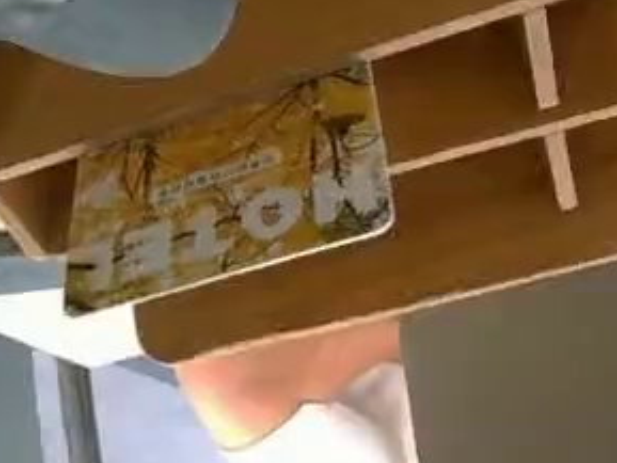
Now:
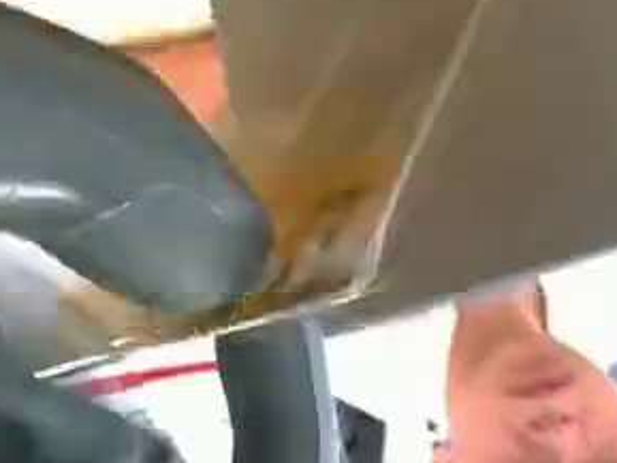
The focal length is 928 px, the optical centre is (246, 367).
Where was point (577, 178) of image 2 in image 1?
out of view
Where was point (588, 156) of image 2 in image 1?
out of view
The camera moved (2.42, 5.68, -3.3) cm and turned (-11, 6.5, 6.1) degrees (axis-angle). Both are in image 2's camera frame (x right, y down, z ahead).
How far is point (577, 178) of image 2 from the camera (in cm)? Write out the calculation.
Match in image 1: out of view, so can't triangulate
Depth ≈ 30.4 cm
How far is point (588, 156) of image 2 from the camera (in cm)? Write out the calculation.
Match in image 1: out of view, so can't triangulate
Depth ≈ 30.5 cm
